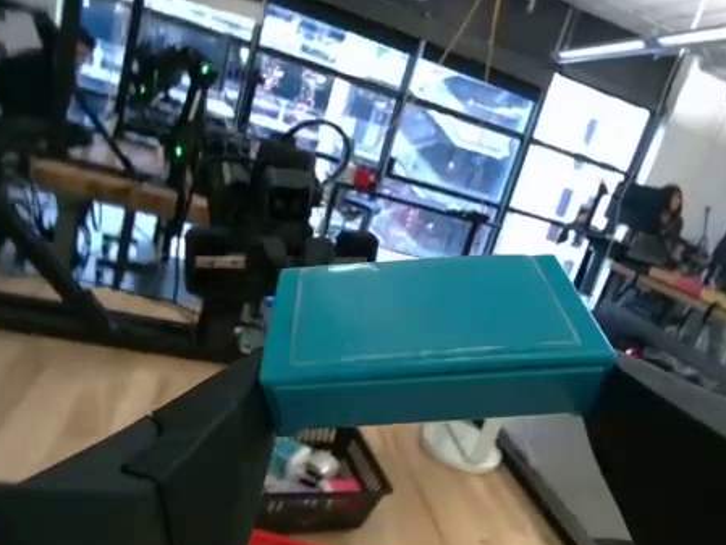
(1) Looking at this picture, how long is the teal box at (432, 346)? (Unit: inches)
Solution: 2.4
(2) Need depth of the teal box at (432, 346) from the camera. (Unit: inches)
Solution: 3.7
